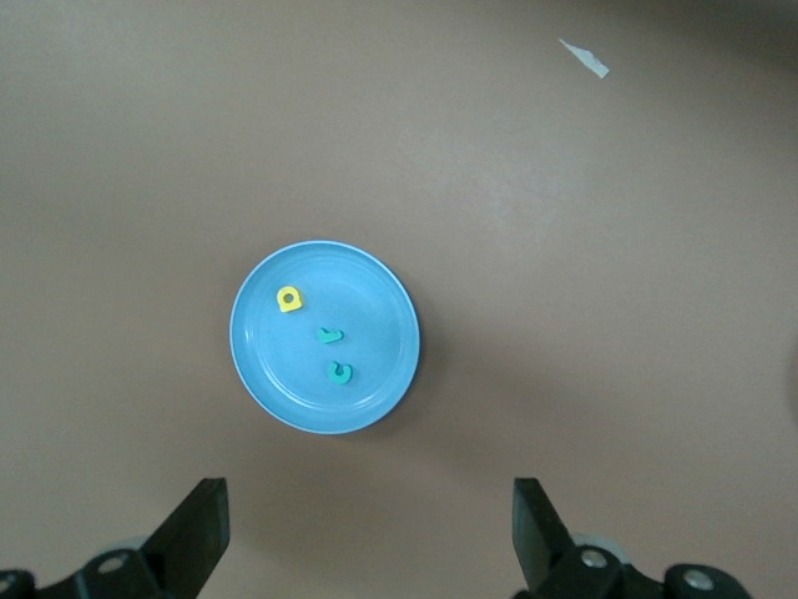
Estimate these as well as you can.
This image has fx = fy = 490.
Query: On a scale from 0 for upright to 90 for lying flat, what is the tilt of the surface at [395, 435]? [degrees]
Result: 90
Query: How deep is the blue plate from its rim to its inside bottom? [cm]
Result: 2.1
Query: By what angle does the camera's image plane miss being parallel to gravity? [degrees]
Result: 79
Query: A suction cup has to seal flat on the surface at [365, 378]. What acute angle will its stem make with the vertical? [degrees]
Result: 5
